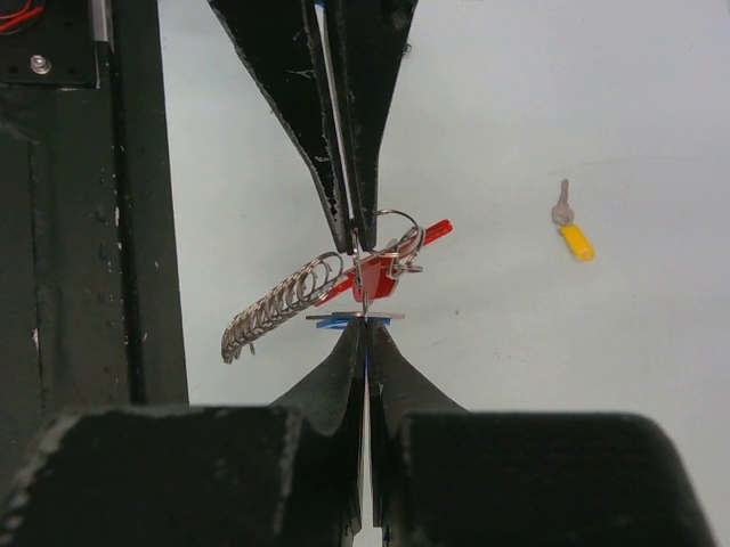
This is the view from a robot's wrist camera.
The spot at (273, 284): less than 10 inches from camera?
no
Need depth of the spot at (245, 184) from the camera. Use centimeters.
39.2 centimeters
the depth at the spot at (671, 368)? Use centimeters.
49.3 centimeters
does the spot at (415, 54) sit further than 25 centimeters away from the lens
yes
